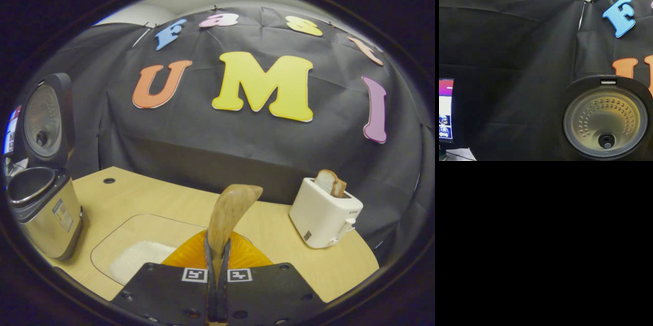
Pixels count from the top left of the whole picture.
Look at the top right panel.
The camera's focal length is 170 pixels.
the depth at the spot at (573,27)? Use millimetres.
Roughly 1168mm.
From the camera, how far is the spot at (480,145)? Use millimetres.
Roughly 792mm.
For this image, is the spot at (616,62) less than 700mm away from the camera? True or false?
False.
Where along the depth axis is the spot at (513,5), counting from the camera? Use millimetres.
Roughly 959mm.
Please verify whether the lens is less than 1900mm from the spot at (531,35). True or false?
True.
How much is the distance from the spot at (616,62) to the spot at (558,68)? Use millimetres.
Roughly 363mm.
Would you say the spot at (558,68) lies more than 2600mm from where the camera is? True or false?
False.
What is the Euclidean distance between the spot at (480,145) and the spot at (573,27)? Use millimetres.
Roughly 1059mm.
